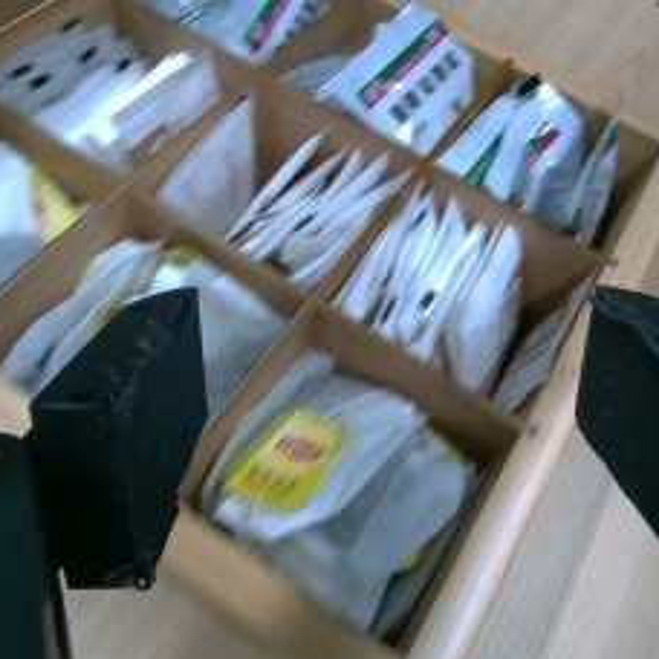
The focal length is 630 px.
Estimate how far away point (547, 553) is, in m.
0.23
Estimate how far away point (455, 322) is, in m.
0.19
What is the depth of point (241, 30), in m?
0.23
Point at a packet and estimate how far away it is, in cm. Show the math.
Position in the image: (406, 85)
Endpoints: (370, 48), (450, 127)
Size in the image = √((450 - 370)² + (127 - 48)²) = 112 px
Real size ≈ 4.2 cm
Distance from the camera = focal length × real size / size in the image = 630 × 4.2 / 112 = 23.6 cm
